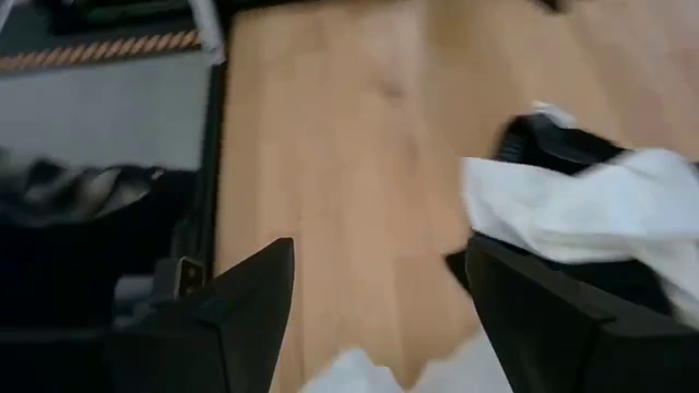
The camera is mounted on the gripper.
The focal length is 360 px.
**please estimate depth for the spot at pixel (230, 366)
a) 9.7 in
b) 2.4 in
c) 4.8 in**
b)

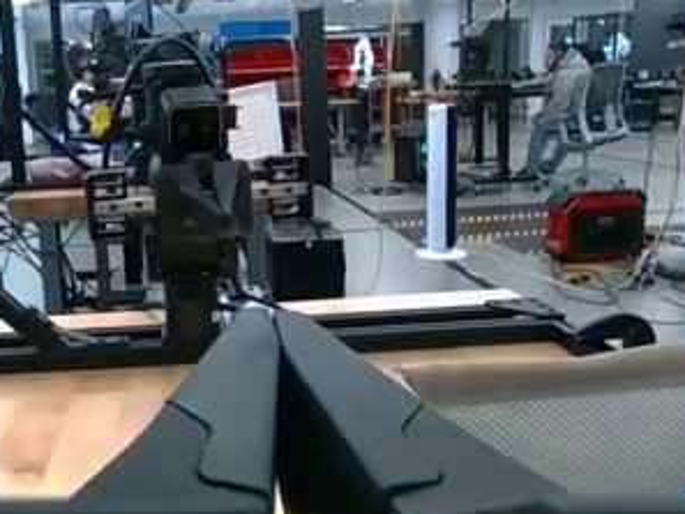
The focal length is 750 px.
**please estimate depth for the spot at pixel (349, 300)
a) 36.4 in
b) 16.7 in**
a)

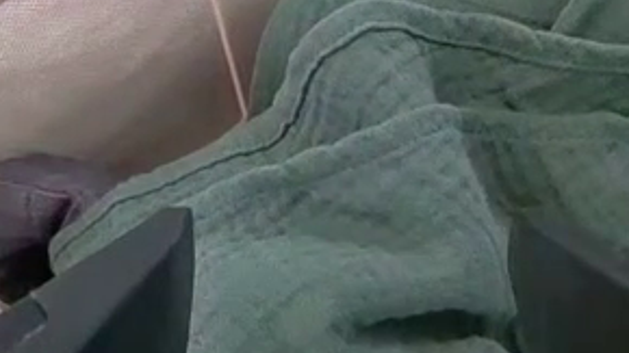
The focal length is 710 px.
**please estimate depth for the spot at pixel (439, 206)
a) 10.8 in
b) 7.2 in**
b)

